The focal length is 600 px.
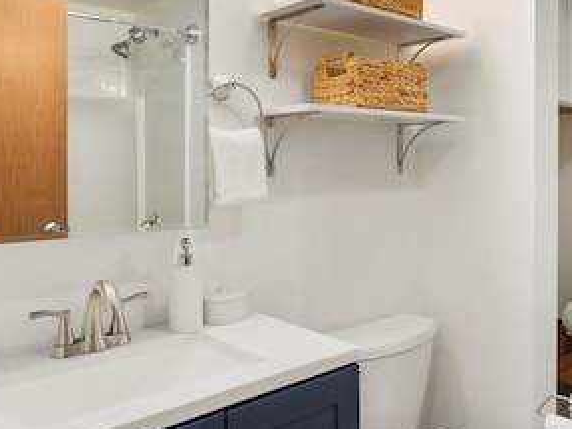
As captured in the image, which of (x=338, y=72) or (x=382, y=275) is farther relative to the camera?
(x=382, y=275)

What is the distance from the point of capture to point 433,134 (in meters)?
1.99

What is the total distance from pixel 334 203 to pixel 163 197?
0.55 metres

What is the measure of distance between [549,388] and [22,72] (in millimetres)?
1649

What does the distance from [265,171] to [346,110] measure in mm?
271

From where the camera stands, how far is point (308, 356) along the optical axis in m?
1.28

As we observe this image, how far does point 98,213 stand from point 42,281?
177mm

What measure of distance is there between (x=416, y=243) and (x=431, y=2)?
0.85 meters

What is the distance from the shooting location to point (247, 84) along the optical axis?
1688mm

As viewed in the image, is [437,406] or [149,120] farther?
[437,406]

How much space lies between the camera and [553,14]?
66.5 inches

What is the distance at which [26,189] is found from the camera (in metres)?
1.41

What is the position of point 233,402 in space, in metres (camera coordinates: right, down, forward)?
(-0.08, 0.33, 1.16)

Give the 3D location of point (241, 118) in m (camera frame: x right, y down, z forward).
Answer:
(-0.11, -0.27, 1.68)

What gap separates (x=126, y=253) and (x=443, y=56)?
116cm

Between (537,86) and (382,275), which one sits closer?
(537,86)

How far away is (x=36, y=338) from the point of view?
1457 millimetres

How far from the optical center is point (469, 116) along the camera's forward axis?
1865mm

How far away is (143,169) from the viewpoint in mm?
1535

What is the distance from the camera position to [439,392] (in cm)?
205

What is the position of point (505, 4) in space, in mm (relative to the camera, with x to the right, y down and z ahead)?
(680, -655, 1720)
